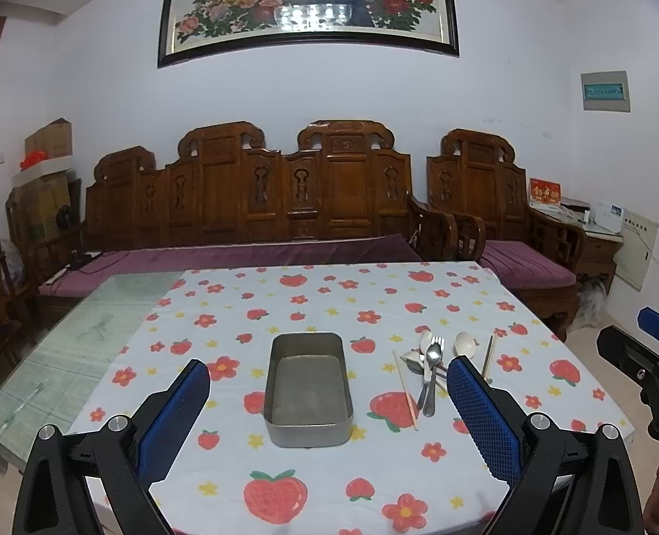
What's the distance from my viewpoint to the surface at (383, 286) (m)? Answer: 0.80
is the camera less than 1 metre away from the surface at (428, 398)
Write 1 for yes and 0 for no. Answer: 1
Which one's further back, the surface at (130, 431) or the surface at (432, 254)? Answer: surface at (432, 254)
What's the distance from my viewpoint to the surface at (577, 319) (m)? Answer: 1.33
